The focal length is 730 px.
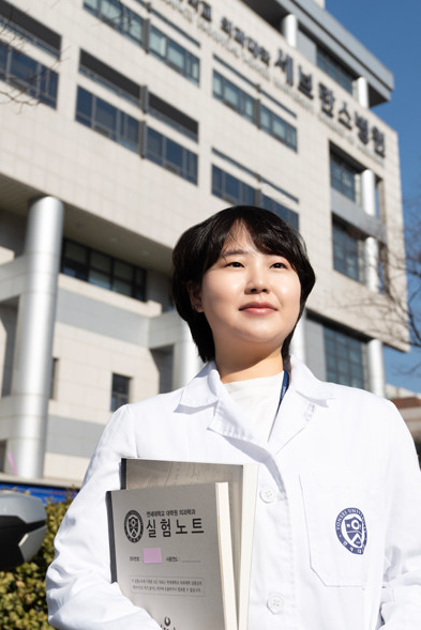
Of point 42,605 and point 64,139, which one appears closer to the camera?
point 42,605

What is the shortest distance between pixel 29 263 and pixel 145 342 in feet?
19.6

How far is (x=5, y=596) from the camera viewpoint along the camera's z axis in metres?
4.03

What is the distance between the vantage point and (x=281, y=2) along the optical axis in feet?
118

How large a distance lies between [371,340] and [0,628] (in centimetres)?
3290

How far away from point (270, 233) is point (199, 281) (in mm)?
226

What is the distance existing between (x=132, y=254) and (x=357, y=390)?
2435 centimetres

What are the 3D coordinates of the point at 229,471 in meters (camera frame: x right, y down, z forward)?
(0.04, 0.29, 1.35)

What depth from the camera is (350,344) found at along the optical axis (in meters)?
34.6

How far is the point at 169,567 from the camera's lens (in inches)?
54.2

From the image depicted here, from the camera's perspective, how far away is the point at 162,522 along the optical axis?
1.39 meters

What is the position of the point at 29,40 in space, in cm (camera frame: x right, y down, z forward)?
(-550, -836, 2211)

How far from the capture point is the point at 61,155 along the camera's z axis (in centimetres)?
2227

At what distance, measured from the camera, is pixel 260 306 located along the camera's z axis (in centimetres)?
174

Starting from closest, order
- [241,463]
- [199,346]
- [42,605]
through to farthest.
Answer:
1. [241,463]
2. [199,346]
3. [42,605]

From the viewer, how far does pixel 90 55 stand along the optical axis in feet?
79.2

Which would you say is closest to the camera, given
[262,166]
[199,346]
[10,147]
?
[199,346]

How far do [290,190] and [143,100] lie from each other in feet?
30.5

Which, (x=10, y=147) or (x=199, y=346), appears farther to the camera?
(x=10, y=147)

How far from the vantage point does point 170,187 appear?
84.8 ft

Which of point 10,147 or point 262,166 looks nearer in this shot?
point 10,147

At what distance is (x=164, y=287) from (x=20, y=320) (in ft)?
24.8

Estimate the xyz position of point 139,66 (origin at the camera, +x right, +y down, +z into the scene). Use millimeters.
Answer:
(-2527, -8895, 26060)
